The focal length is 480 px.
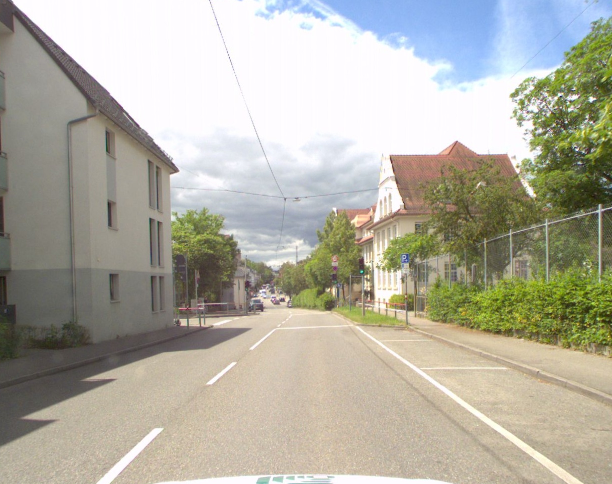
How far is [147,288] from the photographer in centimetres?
2252

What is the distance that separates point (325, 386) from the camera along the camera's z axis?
816 cm

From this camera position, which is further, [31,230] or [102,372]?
[31,230]

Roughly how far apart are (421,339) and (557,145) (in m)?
13.6

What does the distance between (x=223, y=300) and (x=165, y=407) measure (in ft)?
240

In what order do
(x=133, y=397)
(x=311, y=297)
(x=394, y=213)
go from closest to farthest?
(x=133, y=397), (x=394, y=213), (x=311, y=297)

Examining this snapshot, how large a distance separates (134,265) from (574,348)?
672 inches

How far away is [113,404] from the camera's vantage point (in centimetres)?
680

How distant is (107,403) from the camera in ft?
23.2

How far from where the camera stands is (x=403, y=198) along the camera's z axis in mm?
50544

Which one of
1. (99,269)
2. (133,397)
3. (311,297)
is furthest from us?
(311,297)

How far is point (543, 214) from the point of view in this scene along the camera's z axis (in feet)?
56.8

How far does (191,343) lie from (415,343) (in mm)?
8310

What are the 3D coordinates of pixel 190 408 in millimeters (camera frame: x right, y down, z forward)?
(-1627, 2294, 6466)

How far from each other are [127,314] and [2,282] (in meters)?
5.10

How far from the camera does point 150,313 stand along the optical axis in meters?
22.9

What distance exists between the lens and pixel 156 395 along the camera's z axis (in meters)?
7.52

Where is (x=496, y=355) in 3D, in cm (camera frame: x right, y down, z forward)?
(437, 262, 1115)

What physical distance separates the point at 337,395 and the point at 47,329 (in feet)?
37.9

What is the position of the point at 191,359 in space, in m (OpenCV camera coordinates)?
(-3.08, 3.12, 12.53)

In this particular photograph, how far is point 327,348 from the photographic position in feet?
47.1

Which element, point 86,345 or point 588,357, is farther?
point 86,345

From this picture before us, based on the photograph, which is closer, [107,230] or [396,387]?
[396,387]
